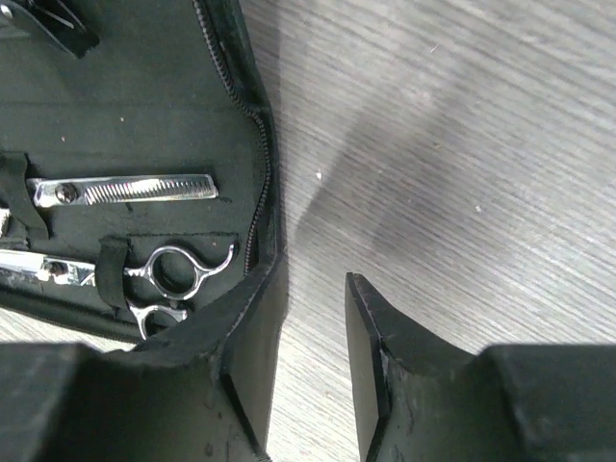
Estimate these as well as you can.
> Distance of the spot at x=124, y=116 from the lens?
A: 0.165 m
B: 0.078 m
A: 0.165 m
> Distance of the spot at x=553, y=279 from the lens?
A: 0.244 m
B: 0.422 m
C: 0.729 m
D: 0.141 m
D: 0.141 m
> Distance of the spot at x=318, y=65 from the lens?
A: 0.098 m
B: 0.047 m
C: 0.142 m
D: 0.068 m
C: 0.142 m
